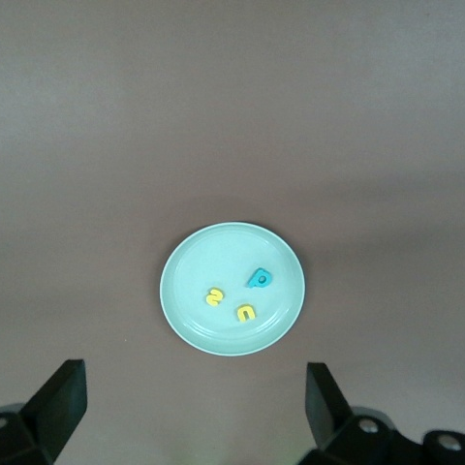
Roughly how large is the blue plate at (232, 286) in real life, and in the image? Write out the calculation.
Physical size ≈ 19.8 cm
Edges: (160, 289), (304, 289)
Size in the image = 304 − 160 = 144 px
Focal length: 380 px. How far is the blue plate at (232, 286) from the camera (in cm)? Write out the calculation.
Distance = focal length × physical size / size in the image = 380 × 19.8 / 144 = 52.2 cm
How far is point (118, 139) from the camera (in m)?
0.48
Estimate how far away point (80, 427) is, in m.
0.59
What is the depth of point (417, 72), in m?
0.47
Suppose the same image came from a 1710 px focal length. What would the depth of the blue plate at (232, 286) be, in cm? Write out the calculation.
Distance = focal length × physical size / size in the image = 1710 × 19.8 / 144 = 235.1 cm
